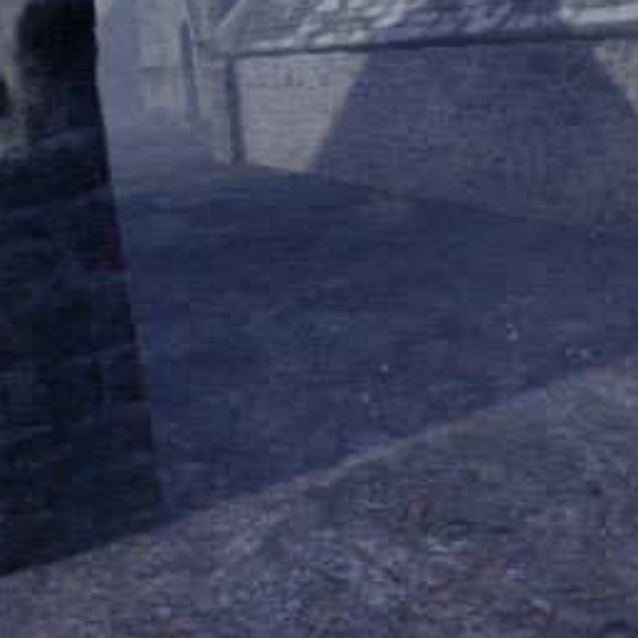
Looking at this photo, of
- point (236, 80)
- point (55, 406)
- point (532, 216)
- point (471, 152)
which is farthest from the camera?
point (236, 80)

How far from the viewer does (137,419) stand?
5052mm

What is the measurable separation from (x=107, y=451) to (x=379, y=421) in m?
2.49

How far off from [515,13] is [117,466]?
1096 centimetres

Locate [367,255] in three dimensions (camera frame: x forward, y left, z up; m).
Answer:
(11.99, -0.70, 0.88)

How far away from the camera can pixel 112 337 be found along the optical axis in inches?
190

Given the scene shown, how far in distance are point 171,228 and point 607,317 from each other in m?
8.60

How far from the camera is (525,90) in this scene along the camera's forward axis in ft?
43.6

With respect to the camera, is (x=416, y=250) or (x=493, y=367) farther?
(x=416, y=250)

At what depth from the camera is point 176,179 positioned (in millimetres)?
20741

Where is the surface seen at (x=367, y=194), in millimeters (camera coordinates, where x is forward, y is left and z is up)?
(16865, -968, 2504)

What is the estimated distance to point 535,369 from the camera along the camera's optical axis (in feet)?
24.7

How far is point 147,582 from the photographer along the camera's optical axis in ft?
15.4

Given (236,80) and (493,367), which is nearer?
(493,367)

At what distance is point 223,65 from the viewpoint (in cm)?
2224

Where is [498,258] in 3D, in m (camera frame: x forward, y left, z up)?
(11.39, -2.50, 0.79)

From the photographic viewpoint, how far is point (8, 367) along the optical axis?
4.53 metres

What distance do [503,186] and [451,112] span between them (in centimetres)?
184

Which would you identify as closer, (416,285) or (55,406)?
(55,406)

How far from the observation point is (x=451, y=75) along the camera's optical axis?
14.8 m

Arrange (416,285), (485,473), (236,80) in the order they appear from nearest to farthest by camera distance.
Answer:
(485,473) < (416,285) < (236,80)

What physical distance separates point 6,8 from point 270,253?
8.38 meters

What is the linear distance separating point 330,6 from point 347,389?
13.9 m
